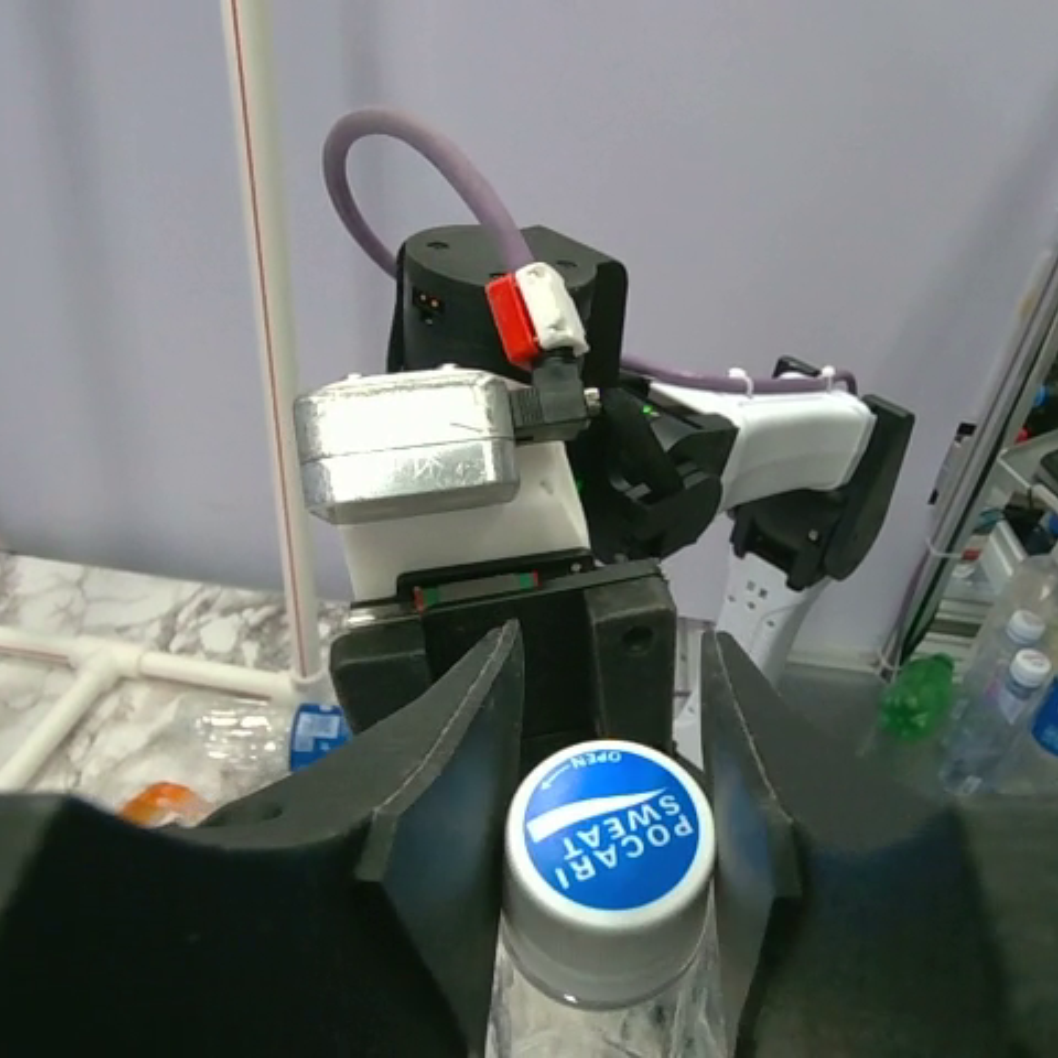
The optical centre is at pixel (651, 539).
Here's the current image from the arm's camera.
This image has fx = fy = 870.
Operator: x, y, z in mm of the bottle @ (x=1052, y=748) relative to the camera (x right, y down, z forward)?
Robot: (388, 201, 829)
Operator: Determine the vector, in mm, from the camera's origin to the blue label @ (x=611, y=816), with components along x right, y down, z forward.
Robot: (-5, 38, 119)
